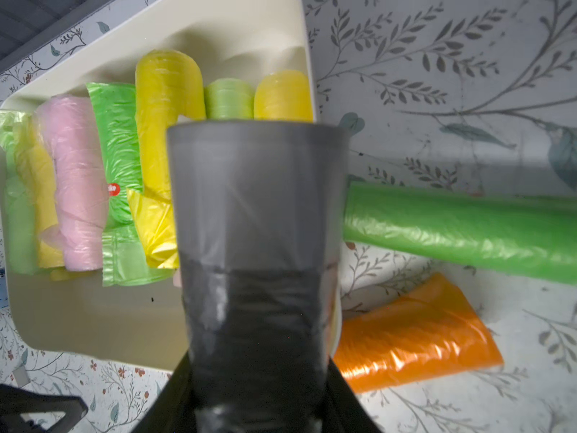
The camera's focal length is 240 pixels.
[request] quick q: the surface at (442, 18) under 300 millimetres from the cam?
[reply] yep
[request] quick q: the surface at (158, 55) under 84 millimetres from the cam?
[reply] nope
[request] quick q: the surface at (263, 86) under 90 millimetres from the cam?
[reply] nope
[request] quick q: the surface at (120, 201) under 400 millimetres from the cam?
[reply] yep
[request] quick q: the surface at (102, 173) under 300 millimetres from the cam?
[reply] yep
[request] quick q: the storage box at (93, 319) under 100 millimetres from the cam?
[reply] nope
